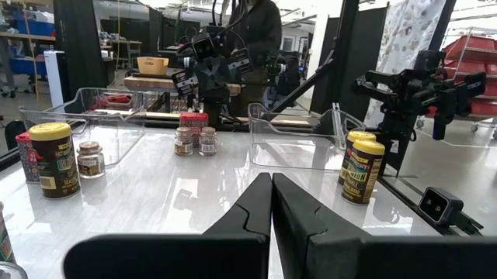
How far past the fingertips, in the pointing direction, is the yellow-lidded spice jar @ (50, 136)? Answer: Still 234 mm.
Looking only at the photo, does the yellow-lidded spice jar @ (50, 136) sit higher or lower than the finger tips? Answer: The yellow-lidded spice jar @ (50, 136) is higher in the photo.
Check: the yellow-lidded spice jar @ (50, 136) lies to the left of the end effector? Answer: yes
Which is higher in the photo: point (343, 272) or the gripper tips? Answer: The gripper tips are higher in the photo.
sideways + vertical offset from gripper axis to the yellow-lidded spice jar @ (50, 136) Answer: Move 292 mm left and 58 mm down.
